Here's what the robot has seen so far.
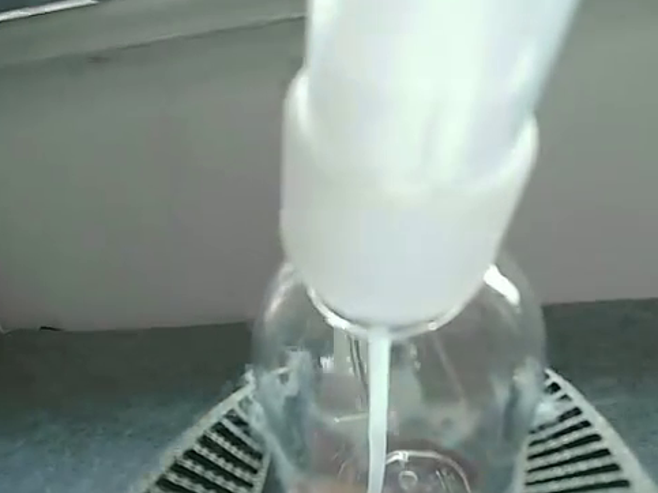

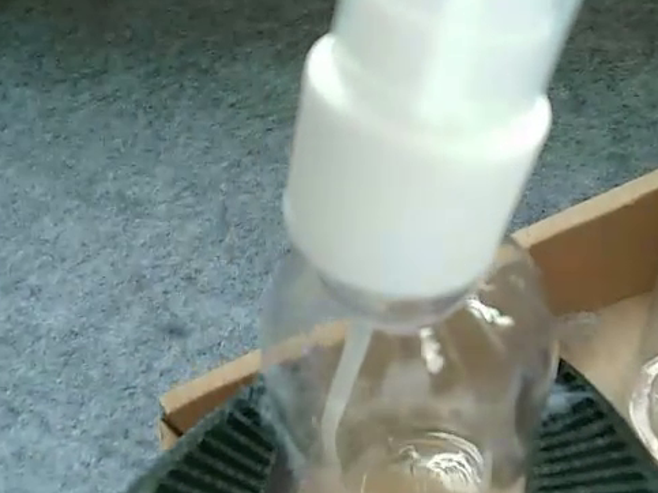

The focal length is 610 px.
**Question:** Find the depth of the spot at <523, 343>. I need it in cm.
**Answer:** 9.7 centimetres

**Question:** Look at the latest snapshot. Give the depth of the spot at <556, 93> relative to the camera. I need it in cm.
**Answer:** 23.0 centimetres

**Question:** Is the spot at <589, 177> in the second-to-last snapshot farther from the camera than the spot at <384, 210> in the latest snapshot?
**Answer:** Yes

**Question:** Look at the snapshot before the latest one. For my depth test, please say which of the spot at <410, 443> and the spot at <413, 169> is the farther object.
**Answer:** The spot at <410, 443>

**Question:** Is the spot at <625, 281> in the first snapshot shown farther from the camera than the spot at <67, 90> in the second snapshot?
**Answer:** Yes

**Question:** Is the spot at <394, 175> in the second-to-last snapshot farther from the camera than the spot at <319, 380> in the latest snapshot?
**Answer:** No

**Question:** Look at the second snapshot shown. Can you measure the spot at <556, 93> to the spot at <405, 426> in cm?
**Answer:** 17.3 centimetres

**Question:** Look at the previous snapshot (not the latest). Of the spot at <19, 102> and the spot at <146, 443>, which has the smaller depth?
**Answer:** The spot at <146, 443>

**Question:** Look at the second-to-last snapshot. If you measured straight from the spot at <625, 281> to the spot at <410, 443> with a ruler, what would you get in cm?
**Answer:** 42.4 centimetres

